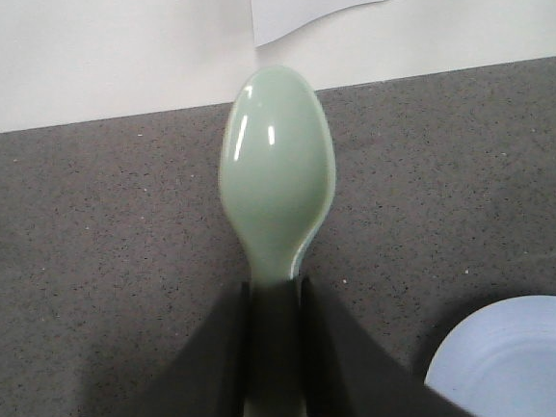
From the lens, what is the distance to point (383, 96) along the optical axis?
552 mm

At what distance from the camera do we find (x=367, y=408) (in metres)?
0.067

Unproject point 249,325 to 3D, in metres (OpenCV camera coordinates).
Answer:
(-0.006, 0.025, 0.102)

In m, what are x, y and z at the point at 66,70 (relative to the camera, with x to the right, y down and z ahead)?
(-0.226, -0.148, 0.503)

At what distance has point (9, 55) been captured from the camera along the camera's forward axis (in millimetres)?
476

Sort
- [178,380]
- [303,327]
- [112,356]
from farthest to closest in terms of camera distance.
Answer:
[112,356] > [303,327] > [178,380]

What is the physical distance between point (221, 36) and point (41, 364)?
14.10 inches

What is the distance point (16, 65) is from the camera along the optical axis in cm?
48.6

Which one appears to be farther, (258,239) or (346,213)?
(346,213)

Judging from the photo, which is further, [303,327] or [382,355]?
[303,327]

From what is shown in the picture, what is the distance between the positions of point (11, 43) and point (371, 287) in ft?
1.379

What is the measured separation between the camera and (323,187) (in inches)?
4.96

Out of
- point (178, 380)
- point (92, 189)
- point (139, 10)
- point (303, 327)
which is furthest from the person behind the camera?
point (92, 189)

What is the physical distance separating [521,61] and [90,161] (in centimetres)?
52.8

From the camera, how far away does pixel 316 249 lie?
17.72 inches

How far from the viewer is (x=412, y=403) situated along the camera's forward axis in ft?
0.225

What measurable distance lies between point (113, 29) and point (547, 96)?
0.473 metres

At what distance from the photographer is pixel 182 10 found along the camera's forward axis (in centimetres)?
46.6

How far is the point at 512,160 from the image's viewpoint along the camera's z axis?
490 millimetres

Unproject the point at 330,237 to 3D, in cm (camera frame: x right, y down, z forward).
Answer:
(4.9, 2.7, 45.6)

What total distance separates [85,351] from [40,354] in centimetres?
3.9

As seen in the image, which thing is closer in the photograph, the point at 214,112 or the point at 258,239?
the point at 258,239

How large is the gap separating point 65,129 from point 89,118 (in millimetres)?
31
